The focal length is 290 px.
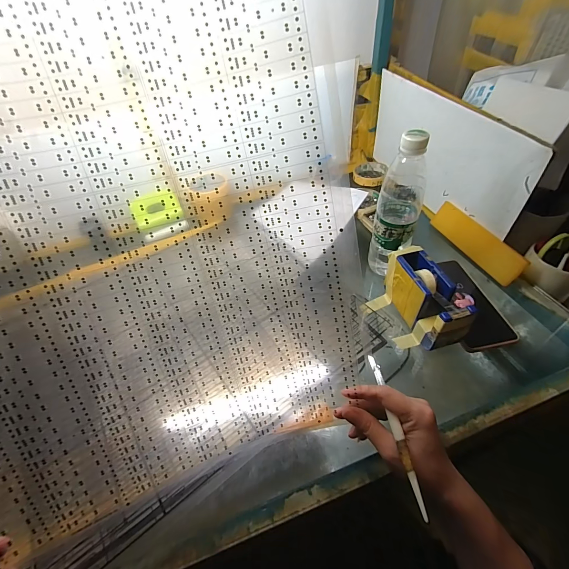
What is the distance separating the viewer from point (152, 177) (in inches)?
9.16

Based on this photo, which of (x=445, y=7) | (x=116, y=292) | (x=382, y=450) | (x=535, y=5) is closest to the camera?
(x=116, y=292)

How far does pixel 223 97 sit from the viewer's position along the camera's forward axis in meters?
0.216

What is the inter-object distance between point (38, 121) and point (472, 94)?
0.692 m

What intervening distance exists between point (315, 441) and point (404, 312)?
225 millimetres

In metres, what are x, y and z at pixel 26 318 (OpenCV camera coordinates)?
(-0.201, 0.027, 0.229)

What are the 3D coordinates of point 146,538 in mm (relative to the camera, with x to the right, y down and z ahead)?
(-145, 265, 307)

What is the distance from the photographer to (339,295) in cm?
26.7

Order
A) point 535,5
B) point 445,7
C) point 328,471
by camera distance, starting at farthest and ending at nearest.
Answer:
point 445,7
point 535,5
point 328,471

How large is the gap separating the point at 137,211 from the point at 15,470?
0.235 metres

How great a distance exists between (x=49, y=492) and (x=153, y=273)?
0.685ft

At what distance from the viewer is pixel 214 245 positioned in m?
0.255

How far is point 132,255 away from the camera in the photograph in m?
0.245

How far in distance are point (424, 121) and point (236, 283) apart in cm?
53.9

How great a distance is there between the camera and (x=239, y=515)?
313 millimetres

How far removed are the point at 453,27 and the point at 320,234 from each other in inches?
29.92

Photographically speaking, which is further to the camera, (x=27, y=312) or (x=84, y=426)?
(x=84, y=426)

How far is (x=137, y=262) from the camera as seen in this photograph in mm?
247

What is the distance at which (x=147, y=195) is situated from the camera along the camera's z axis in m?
0.237

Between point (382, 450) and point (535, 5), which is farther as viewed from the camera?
point (535, 5)

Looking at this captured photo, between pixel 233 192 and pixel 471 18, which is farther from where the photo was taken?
pixel 471 18

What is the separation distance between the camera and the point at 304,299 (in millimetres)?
274

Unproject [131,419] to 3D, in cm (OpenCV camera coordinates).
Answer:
(-14.0, 12.4, 27.0)
